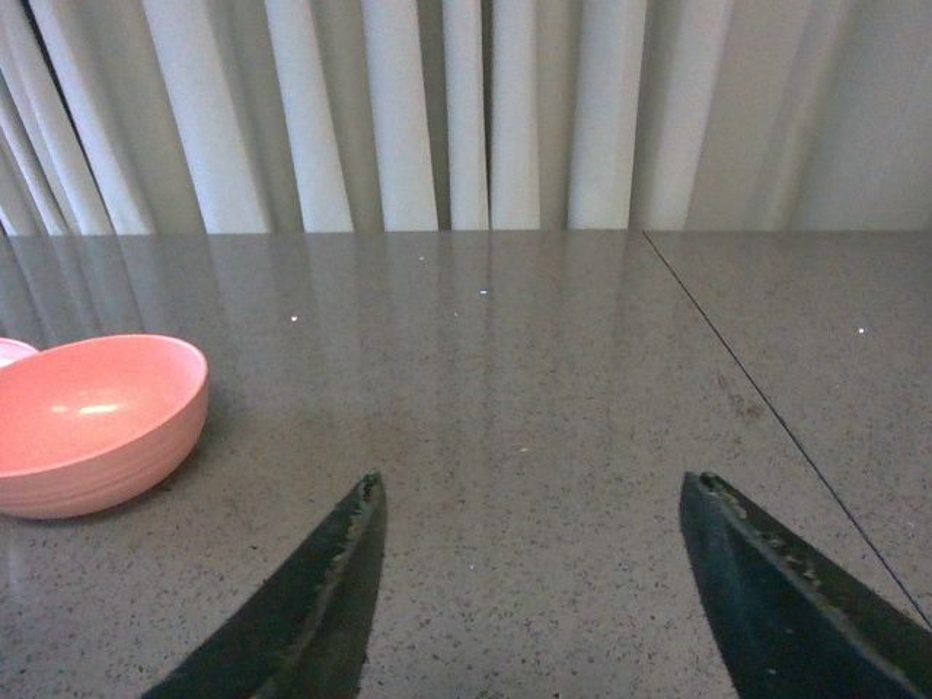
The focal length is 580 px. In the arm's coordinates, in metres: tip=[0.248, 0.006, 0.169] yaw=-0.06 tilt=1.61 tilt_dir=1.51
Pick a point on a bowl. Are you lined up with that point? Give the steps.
Bowl: at (89, 423)
Going straight down, the gripper lands: below the picture
Error right in the picture ≈ -0.241 m
Error up in the picture ≈ 0.210 m
Picture right, in the arm's axes = (cos(yaw), sin(yaw)) = (cos(-0.06), sin(-0.06)) = (0.998, -0.060)
Picture up, in the arm's axes = (-sin(yaw), cos(yaw)) = (0.060, 0.998)
Move = error right × picture right + error up × picture up = -0.241 × (0.998, -0.060) + 0.210 × (0.060, 0.998) = (-0.228, 0.224) m
Target = tip + move = (0.248, 0.006) + (-0.228, 0.224) = (0.020, 0.230) m
Length of the move = √((-0.228)² + 0.224²) = 0.320 m
Lined up (within 0.02 m)? 0.320 ≥ 0.02, so no
